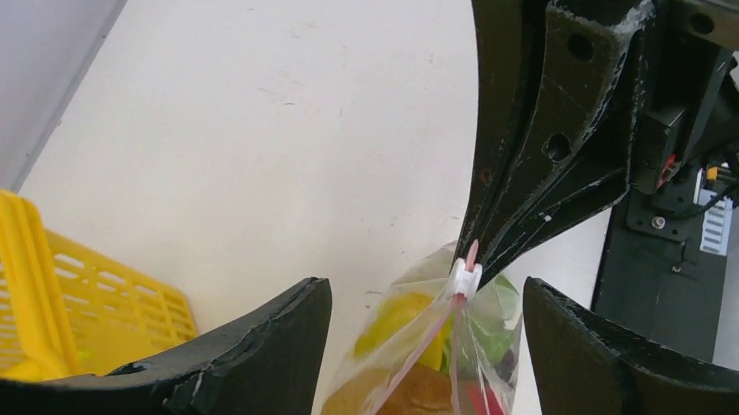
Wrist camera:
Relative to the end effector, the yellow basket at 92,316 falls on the left.
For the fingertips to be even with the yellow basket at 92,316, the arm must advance 7.4 cm.
